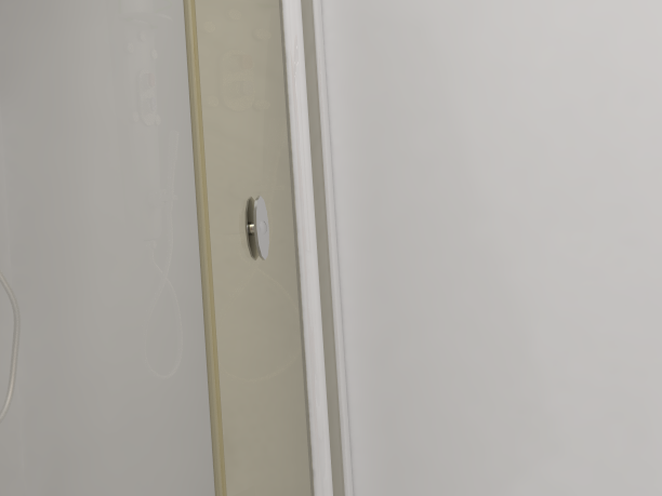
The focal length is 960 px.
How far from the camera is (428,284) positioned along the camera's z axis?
1.95m

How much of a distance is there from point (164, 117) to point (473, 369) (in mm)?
885

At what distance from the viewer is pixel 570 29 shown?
1.82 meters

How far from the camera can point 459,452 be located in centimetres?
194

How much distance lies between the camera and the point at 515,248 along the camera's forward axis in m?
1.88

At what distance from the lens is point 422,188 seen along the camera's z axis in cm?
195

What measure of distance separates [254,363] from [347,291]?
44 centimetres

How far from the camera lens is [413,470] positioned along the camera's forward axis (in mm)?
1977

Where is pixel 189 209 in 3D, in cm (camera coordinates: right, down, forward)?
(-31, -9, 215)

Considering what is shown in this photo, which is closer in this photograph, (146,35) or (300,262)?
(300,262)

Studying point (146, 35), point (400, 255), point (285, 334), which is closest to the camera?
point (285, 334)

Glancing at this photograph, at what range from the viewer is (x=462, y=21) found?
6.24 feet

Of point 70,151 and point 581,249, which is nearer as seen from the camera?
point 581,249

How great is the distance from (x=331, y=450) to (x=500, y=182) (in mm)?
622

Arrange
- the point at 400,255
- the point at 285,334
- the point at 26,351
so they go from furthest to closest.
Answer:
the point at 26,351 → the point at 400,255 → the point at 285,334

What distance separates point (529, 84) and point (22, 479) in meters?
1.51

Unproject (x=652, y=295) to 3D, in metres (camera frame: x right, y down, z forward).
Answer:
(0.60, 0.09, 1.78)

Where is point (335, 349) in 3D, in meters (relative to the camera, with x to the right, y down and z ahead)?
(0.01, 0.21, 1.97)

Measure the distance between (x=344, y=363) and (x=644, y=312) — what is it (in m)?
0.62

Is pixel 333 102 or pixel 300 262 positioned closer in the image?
pixel 300 262

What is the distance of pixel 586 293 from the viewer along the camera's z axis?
1.83m

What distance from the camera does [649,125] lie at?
5.80ft

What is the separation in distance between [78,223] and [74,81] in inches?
13.1
